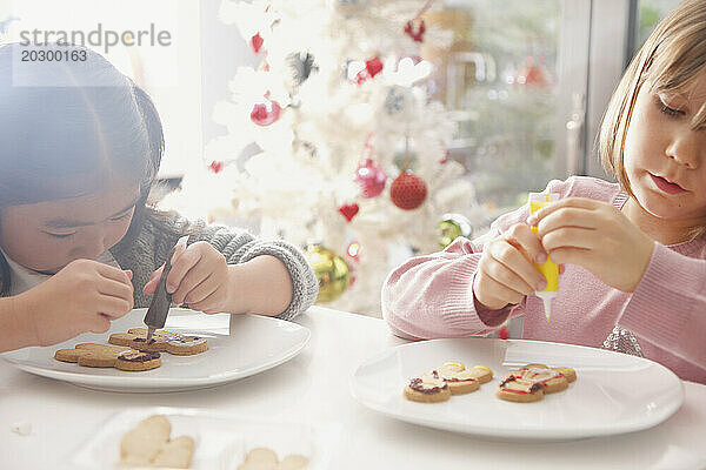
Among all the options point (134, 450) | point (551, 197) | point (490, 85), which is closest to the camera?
point (134, 450)

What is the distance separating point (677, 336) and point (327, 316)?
1.43 feet

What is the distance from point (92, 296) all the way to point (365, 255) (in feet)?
4.83

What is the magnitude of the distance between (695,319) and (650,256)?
76 mm

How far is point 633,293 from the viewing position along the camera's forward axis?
0.70 metres

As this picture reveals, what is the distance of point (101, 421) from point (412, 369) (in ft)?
0.95

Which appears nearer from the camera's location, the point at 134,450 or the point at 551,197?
the point at 134,450

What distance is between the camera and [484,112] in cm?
256

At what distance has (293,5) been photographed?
1991mm

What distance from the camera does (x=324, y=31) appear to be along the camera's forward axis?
2.03 meters

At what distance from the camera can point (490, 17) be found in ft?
8.14

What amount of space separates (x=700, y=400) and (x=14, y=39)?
0.81 m

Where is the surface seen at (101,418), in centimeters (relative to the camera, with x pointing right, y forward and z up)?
(-21, 62, -16)

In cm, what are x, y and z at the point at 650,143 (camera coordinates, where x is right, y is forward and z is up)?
(35, 84, 11)

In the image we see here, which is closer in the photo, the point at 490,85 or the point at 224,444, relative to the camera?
the point at 224,444

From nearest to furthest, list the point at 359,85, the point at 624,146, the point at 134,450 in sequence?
the point at 134,450 < the point at 624,146 < the point at 359,85

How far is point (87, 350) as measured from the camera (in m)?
0.73

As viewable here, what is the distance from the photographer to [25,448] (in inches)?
22.2

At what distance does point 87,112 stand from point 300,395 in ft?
1.28

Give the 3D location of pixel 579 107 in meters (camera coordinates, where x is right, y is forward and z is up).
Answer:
(0.72, 2.32, 0.41)

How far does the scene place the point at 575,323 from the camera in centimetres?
96

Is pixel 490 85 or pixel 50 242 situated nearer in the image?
pixel 50 242

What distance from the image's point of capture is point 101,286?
722 mm
